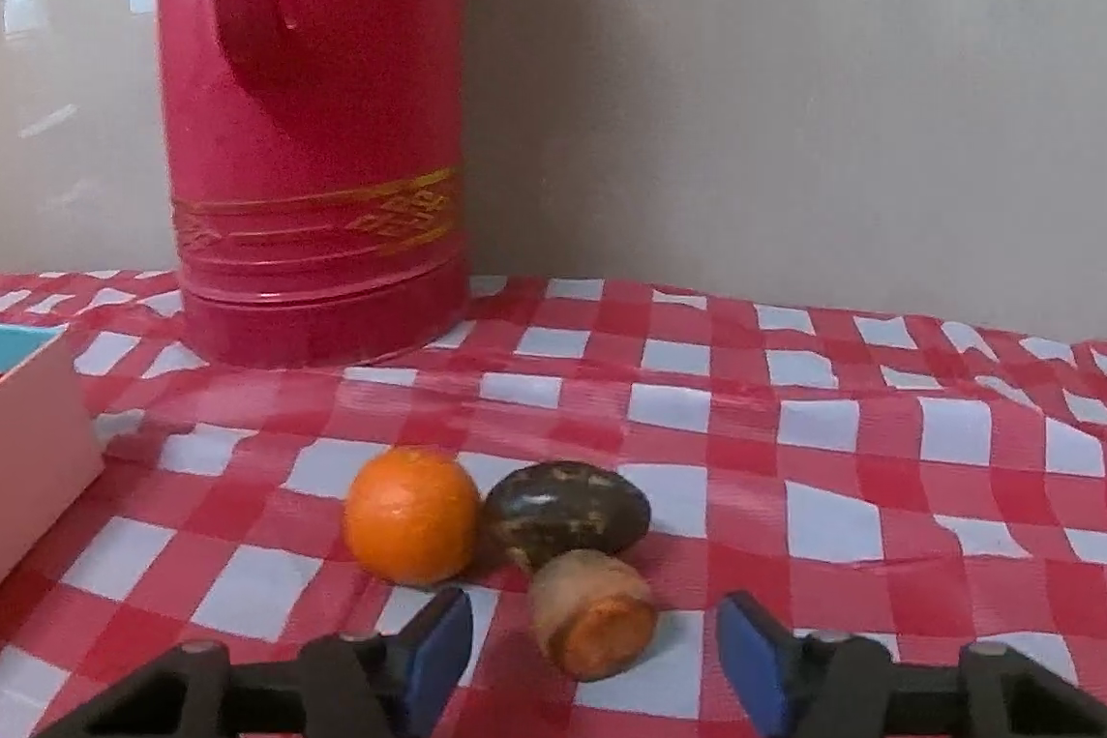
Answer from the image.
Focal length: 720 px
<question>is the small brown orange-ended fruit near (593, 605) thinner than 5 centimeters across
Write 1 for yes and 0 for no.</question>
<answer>1</answer>
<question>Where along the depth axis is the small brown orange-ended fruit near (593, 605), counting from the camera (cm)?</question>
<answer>The small brown orange-ended fruit near (593, 605) sits about 16 centimeters away.</answer>
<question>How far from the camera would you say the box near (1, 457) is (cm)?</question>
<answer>It's about 17 centimeters away.</answer>
